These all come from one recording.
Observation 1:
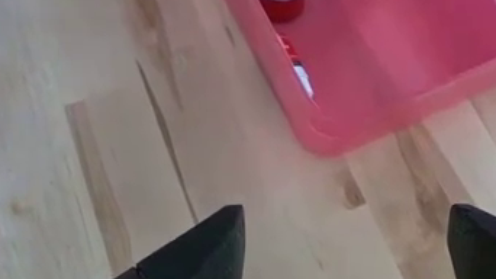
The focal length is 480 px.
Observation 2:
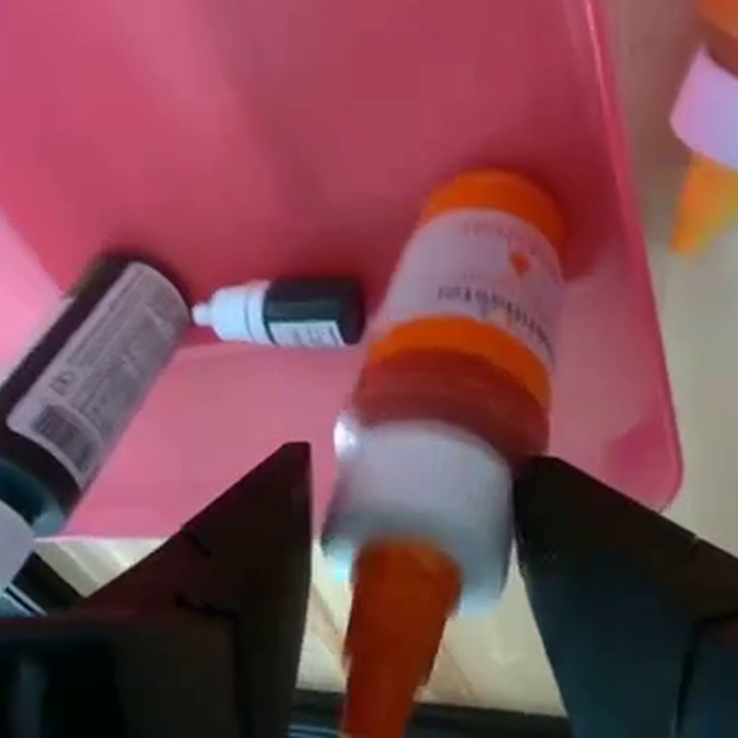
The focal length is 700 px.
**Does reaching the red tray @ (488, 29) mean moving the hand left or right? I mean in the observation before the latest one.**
Right

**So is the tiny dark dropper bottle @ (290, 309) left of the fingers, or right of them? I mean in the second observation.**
Left

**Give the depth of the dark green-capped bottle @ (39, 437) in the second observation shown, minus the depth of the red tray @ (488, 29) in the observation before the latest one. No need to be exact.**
-150 millimetres

